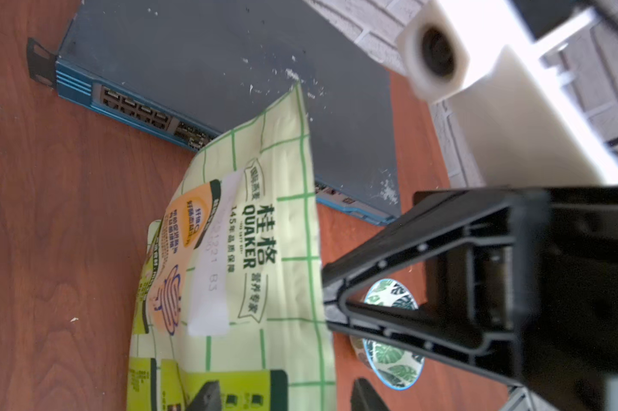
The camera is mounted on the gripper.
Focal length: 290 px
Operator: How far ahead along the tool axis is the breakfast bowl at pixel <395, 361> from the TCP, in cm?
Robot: 19.8 cm
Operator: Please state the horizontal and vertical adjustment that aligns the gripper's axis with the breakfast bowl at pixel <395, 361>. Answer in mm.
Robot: right 139 mm / down 229 mm
